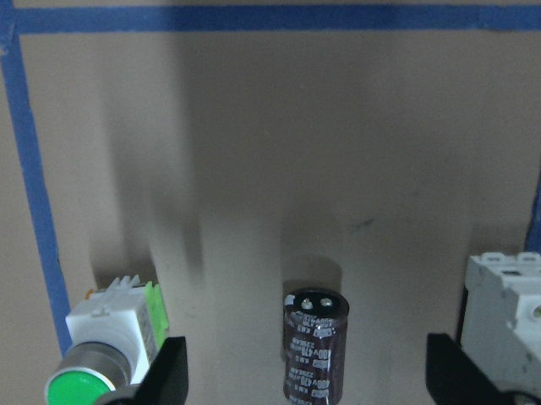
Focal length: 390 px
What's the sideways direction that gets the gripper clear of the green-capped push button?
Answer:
right
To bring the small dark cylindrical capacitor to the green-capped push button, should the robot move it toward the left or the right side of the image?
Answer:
left
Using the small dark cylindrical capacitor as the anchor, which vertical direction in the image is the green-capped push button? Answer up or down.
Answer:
down
